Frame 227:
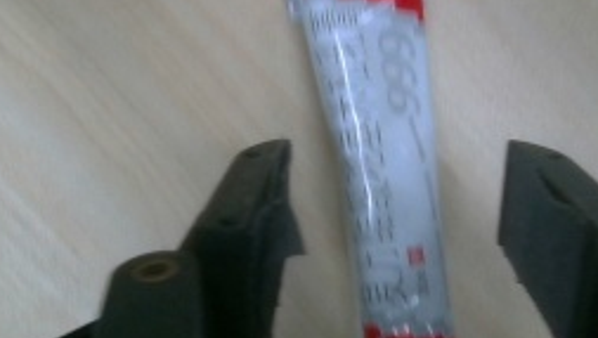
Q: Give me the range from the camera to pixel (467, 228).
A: around 13cm
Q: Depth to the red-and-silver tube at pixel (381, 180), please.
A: around 11cm
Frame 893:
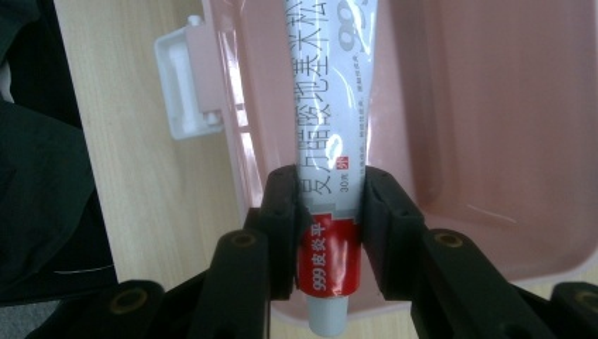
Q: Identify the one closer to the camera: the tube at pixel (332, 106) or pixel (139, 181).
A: the tube at pixel (332, 106)
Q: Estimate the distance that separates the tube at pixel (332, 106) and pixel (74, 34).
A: around 24cm
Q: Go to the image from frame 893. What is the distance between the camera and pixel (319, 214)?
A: around 9cm
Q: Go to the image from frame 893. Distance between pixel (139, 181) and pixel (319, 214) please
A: around 21cm
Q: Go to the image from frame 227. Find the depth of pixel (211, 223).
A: around 7cm
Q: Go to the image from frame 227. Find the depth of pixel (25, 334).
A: around 13cm
